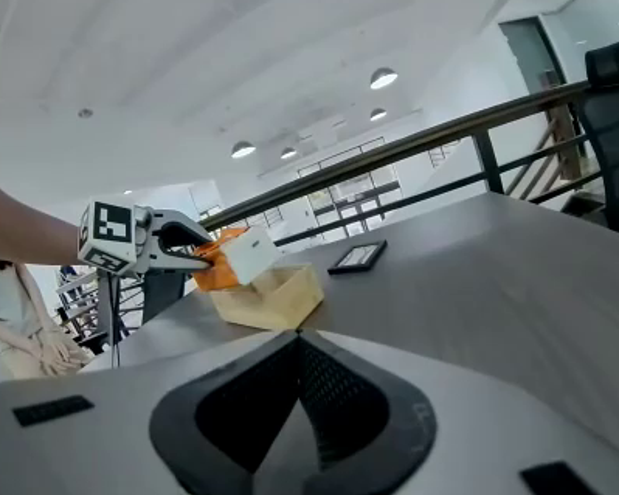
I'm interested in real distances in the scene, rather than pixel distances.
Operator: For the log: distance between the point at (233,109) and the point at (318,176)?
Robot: about 455 centimeters
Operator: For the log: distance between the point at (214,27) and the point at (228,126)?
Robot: about 232 centimeters
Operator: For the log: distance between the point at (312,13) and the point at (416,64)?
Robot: about 206 centimeters
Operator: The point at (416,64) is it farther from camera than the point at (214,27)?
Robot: yep
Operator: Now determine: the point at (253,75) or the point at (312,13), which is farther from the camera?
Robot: the point at (253,75)
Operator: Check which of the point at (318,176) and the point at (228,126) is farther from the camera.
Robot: the point at (228,126)
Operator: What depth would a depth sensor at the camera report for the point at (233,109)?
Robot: about 424 centimeters
